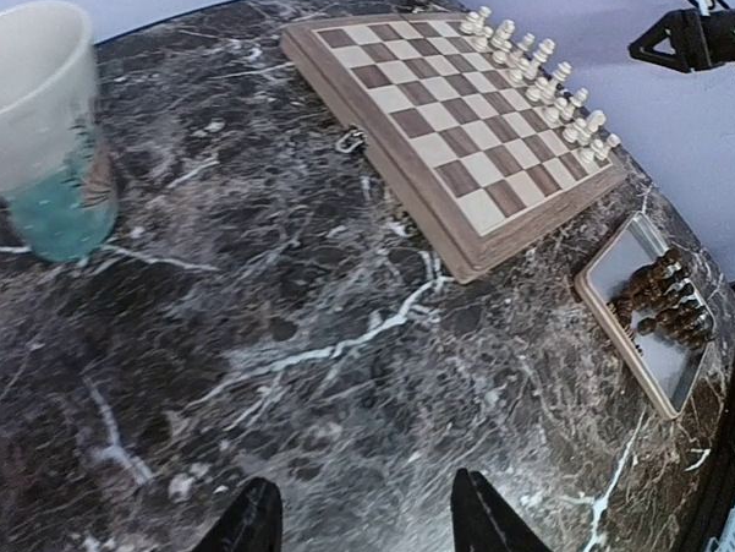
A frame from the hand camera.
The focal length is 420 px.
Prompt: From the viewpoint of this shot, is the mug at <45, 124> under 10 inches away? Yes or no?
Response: Yes.

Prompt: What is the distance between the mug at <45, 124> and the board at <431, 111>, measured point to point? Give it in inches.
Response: 11.5 inches.

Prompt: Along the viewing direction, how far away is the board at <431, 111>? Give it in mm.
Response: 340 millimetres.

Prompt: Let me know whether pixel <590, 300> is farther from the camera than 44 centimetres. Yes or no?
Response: No.

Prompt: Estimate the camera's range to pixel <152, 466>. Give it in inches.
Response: 7.6 inches.

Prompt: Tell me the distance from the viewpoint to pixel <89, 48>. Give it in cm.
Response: 13.8 centimetres.

